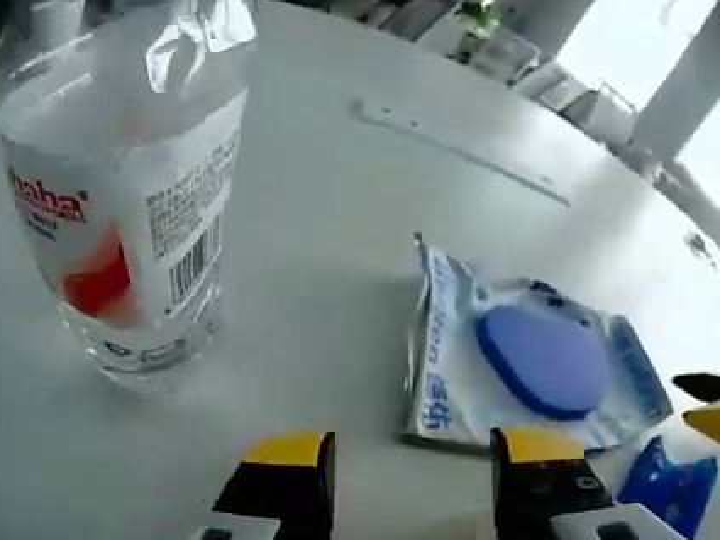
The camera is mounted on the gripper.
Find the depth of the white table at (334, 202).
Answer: About 23.6 centimetres
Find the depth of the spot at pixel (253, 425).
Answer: About 12.9 centimetres
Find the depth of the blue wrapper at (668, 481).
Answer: About 13.8 centimetres
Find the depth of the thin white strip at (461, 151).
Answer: About 37.1 centimetres
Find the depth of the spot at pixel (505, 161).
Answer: About 40.5 centimetres
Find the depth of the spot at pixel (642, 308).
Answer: About 30.7 centimetres
